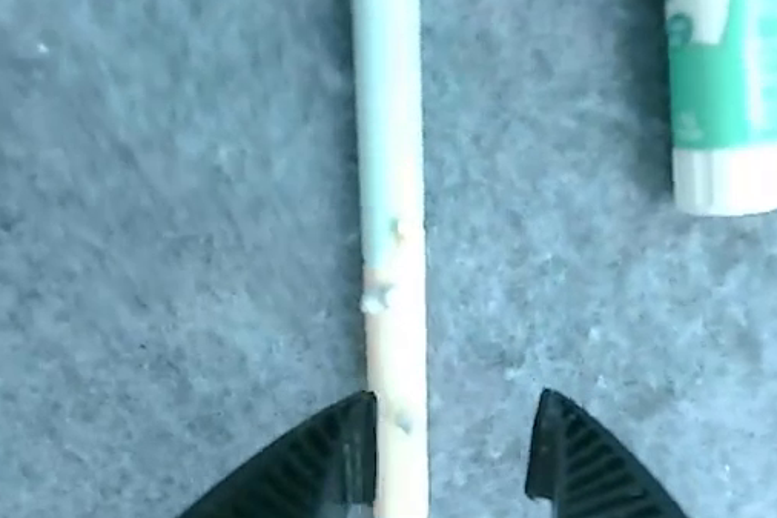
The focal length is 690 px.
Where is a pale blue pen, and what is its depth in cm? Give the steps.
Position in the image: (390, 217)
Edges: (361, 245), (424, 244)
Apparent size = √((424 - 361)² + (245 - 244)²) = 63 px
True size ≈ 1.3 cm
Distance from the camera = focal length × true size / apparent size = 690 × 1.3 / 63 = 14.2 cm
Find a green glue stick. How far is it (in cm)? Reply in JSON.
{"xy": [720, 49], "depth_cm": 12.1}
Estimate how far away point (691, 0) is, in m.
0.121
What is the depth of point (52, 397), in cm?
14.9
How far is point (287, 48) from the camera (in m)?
0.133
